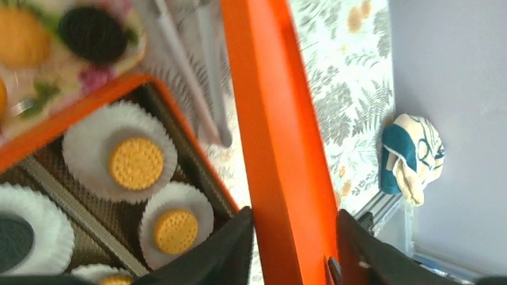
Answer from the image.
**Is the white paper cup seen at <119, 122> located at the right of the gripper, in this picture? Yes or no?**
No

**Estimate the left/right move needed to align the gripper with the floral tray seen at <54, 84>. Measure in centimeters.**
19.2cm to the left

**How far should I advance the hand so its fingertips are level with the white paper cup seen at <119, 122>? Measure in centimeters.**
14.5cm

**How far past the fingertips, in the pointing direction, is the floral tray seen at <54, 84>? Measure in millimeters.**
138mm

